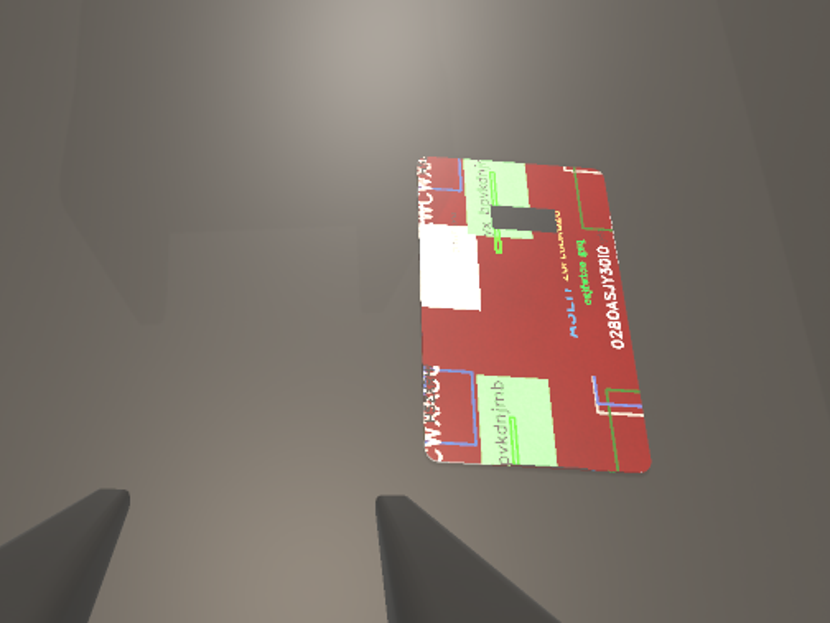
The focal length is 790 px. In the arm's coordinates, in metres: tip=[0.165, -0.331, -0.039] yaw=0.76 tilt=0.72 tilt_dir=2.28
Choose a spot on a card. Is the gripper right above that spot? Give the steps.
Card: at (524, 320)
Where the gripper would land, going straight down: (253, 524)
Gap right in the image ≈ 0.067 m
Gap up in the image ≈ 0.051 m
Image right, in the arm's axes = (cos(yaw), sin(yaw)) = (cos(0.76), sin(0.76)) = (0.725, 0.689)
Image up, in the arm's axes = (-sin(yaw), cos(yaw)) = (-0.689, 0.725)
Move = gap right · image right + gap up · image up = 0.067 · (0.725, 0.689) + 0.051 · (-0.689, 0.725) = (0.013, 0.083) m
New position = tip + move = (0.165, -0.331) + (0.013, 0.083) = (0.178, -0.248) m
Distance to move = √(0.013² + 0.083²) = 0.084 m
Lined up (within 0.02 m)? 0.084 ≥ 0.02, so no
